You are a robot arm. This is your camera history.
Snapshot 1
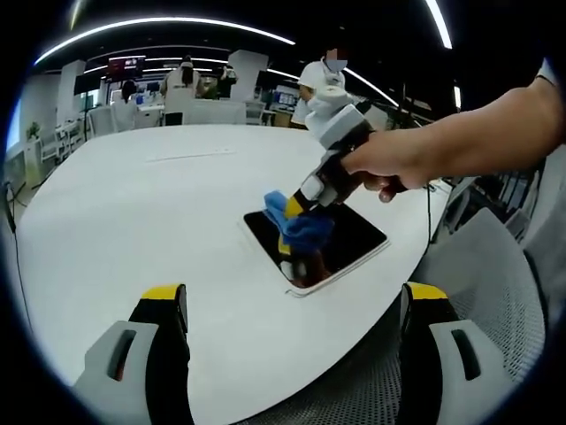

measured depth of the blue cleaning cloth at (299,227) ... 27.1 cm
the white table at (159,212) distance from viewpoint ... 26.4 cm
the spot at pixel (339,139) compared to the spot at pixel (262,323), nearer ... The spot at pixel (262,323)
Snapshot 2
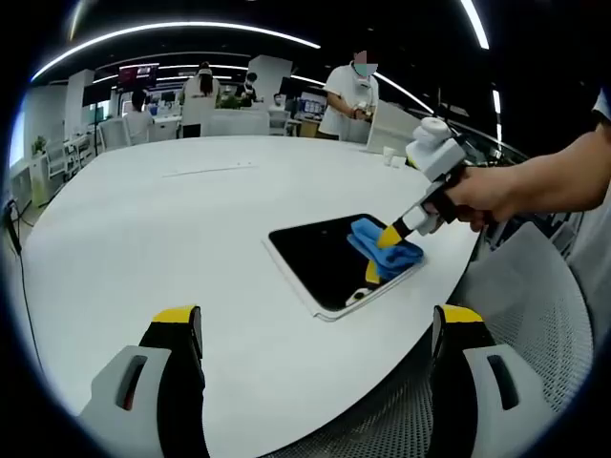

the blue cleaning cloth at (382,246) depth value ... 28.9 cm
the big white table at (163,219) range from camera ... 28.5 cm
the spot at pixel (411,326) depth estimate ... 20.4 cm
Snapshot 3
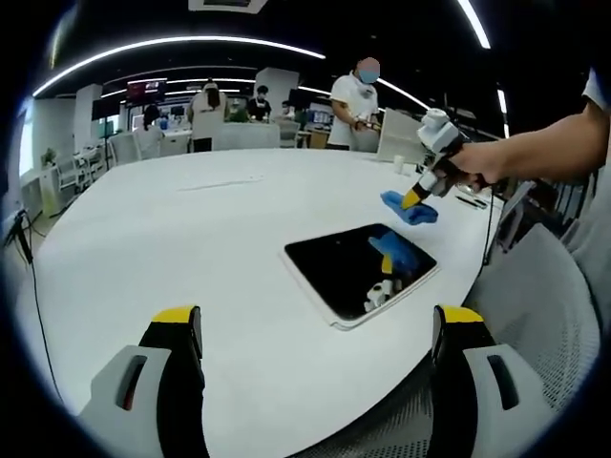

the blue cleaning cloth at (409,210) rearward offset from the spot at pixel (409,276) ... 7.2 cm
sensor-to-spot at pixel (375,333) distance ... 19.6 cm
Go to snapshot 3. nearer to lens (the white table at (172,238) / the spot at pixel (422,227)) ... The white table at (172,238)
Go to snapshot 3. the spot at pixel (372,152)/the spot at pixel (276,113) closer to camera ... The spot at pixel (372,152)
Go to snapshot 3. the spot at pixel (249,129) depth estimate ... 114.7 cm
